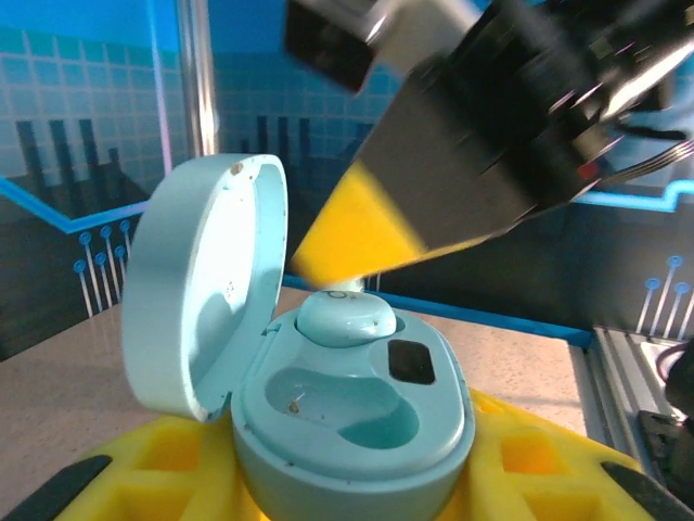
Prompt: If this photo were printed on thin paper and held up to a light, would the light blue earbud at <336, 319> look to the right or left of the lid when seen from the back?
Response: left

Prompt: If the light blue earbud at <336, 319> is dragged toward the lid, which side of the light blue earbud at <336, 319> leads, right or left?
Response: left

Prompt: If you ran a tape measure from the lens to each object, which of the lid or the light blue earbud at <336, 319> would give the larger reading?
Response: the light blue earbud

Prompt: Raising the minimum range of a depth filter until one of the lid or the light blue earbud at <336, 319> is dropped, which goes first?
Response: the lid

